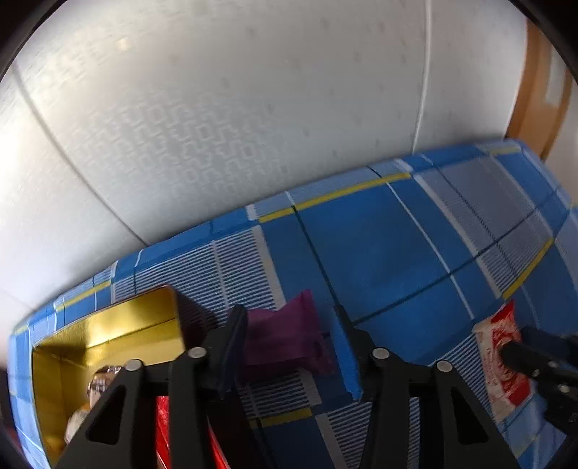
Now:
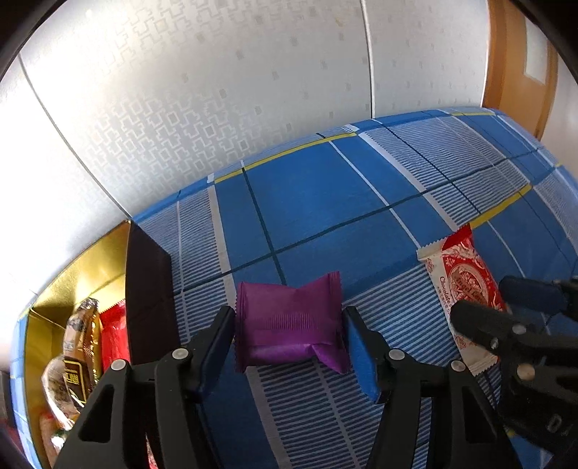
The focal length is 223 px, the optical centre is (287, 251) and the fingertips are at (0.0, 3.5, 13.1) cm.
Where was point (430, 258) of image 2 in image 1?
[482, 331]
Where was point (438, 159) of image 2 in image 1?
[485, 214]
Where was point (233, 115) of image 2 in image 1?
[278, 135]
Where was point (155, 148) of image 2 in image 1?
[179, 166]
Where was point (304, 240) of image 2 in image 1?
[379, 310]
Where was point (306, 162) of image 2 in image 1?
[367, 210]
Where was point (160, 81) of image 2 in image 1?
[192, 83]
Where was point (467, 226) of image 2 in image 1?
[510, 297]
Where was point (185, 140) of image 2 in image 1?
[217, 160]
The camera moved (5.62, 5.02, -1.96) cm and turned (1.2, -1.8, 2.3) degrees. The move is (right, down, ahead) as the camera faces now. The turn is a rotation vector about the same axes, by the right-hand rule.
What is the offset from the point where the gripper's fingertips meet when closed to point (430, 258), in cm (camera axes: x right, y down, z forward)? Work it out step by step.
Same point in image 1: (482, 331)
Lens distortion: too large to triangulate
Depth by eye: about 12.2 cm
Right of the camera: about 9.2 cm
Down from the camera: about 0.5 cm
From the fingertips = (right, down, depth) - fingertips = (9.2, 0.5, 12.2) - (0.0, 3.5, 13.1) = (9.2, -3.0, -0.9) cm
Between the fingers? no
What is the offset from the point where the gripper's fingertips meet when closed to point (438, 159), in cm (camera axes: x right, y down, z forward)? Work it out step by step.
Same point in image 1: (485, 214)
Lens distortion: too large to triangulate
Depth by eye: about 17.5 cm
Right of the camera: about 15.5 cm
Down from the camera: about -9.5 cm
From the fingertips = (right, down, depth) - fingertips = (15.5, -9.5, 17.5) - (0.0, 3.5, 13.1) = (15.5, -13.0, 4.4) cm
Between the fingers? no
